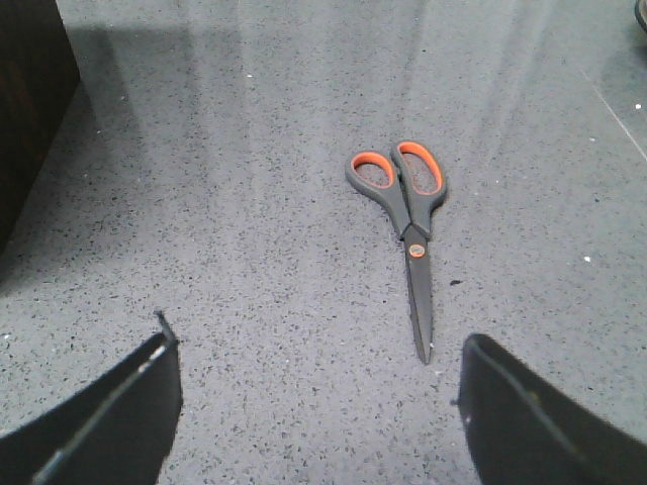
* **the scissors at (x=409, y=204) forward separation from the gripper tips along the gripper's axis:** 25.6 cm
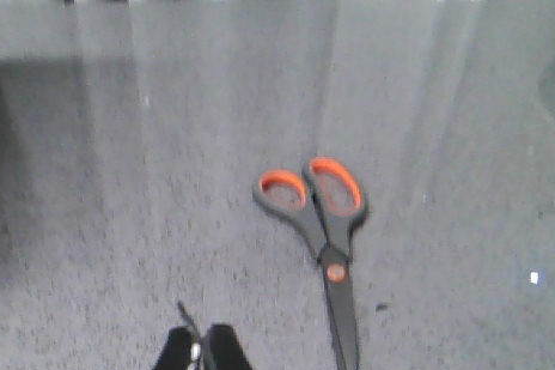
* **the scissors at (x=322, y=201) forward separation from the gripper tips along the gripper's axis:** 28.8 cm
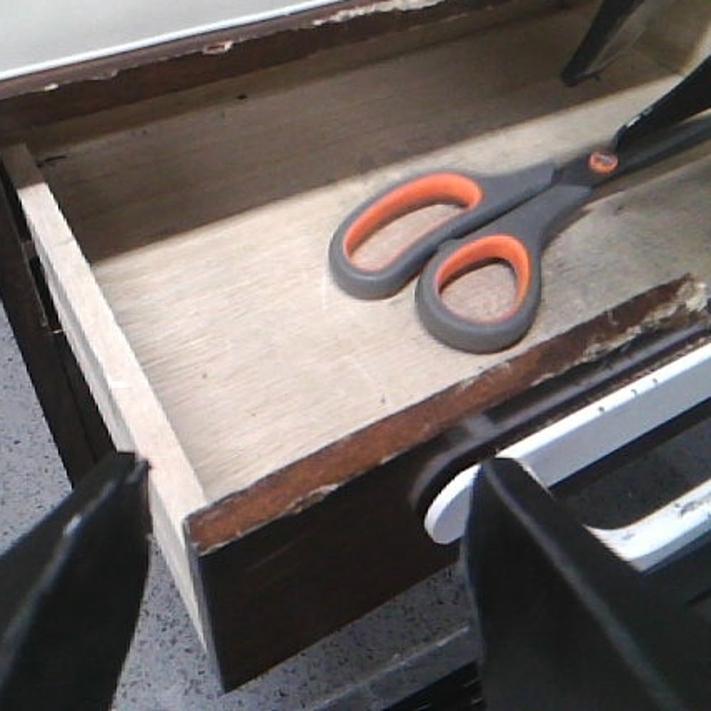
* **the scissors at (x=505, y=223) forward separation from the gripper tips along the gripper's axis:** 19.6 cm
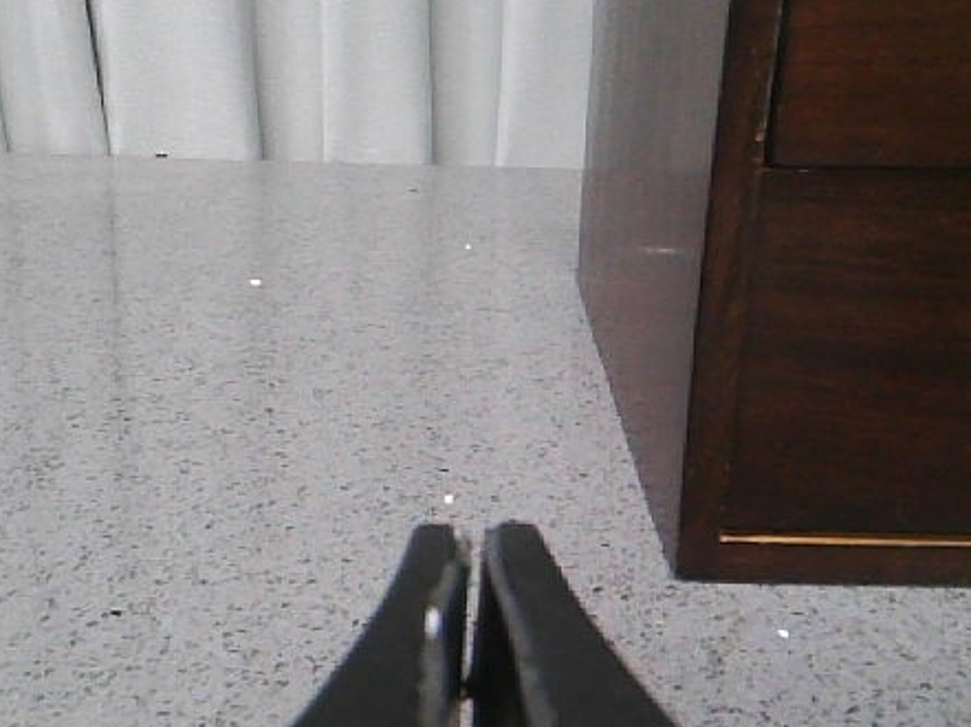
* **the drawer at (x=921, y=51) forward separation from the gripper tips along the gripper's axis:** 15.7 cm
